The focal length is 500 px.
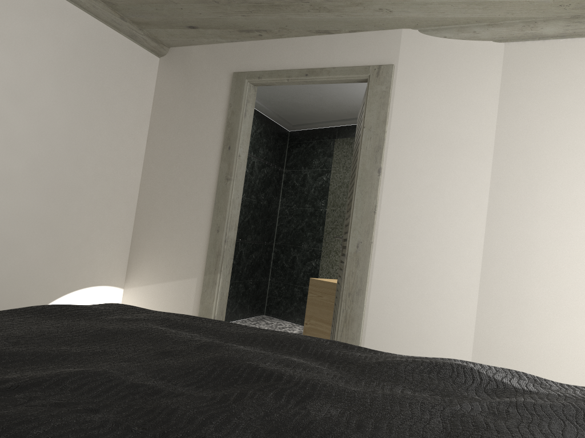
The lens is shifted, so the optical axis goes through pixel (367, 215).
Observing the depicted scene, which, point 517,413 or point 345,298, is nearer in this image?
point 517,413

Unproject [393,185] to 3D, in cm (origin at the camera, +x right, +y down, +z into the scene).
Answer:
(19, -22, 358)

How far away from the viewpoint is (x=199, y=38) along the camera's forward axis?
14.3 feet

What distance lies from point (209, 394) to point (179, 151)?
12.3ft

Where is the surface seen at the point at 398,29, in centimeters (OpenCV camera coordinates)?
(23, -137, 369)

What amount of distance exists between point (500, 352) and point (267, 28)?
118 inches

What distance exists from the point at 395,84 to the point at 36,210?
2.76 metres

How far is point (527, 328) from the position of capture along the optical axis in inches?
126

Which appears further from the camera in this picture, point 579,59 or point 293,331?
point 293,331

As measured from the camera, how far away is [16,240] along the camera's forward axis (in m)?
3.48

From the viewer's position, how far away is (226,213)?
13.6ft

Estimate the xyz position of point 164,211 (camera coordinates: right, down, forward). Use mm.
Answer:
(-1810, -36, 4447)

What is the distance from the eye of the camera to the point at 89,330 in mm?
1500

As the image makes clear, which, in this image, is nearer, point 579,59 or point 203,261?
point 579,59

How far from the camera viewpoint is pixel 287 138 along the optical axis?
7.59 m

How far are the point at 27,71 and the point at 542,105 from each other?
3.52 metres

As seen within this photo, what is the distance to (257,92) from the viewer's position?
19.3 ft

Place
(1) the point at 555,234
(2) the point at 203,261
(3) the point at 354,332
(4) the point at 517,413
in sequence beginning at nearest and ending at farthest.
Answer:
(4) the point at 517,413, (1) the point at 555,234, (3) the point at 354,332, (2) the point at 203,261

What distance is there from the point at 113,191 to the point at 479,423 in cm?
409

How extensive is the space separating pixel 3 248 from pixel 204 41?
2.28m

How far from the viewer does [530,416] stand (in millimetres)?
1192

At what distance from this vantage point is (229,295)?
639 centimetres

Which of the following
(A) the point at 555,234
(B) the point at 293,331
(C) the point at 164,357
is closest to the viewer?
(C) the point at 164,357
